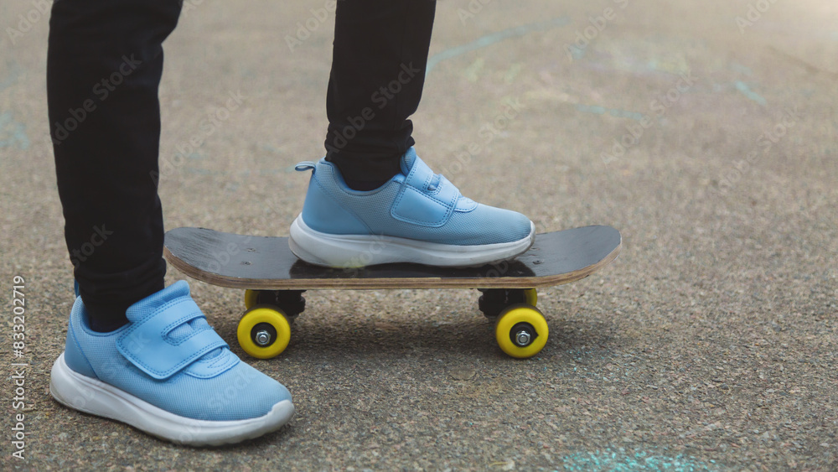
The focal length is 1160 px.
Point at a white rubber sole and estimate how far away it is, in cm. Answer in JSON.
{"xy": [395, 249], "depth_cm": 112.3}
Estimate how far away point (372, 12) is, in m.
1.046
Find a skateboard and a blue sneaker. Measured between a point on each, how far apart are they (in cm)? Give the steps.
Skateboard: at (297, 277), depth ≈ 110.1 cm
Blue sneaker: at (167, 375), depth ≈ 95.5 cm
Offset across the image ≈ 12.0 cm
Depth offset = 110.1 - 95.5 = 14.6 cm
Distance = √(offset across the image² + depth offset²) = √(12.0² + 14.6²) = 18.9 cm
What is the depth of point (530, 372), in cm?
108.9
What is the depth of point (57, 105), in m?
0.906
